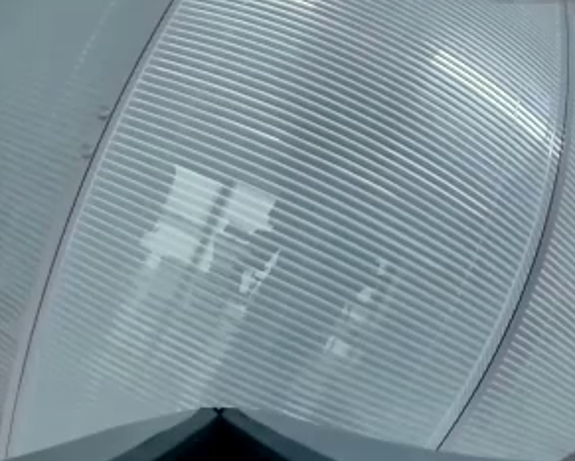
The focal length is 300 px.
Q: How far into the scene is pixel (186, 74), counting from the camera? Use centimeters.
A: ~63.8 centimeters
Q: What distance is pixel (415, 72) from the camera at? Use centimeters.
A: ~70.6 centimeters
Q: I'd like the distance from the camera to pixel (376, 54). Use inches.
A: ~27.4 inches
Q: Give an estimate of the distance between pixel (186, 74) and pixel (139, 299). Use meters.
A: ~0.543 meters
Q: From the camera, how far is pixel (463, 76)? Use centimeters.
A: ~72.4 centimeters
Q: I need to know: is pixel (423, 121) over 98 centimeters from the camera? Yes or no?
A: no
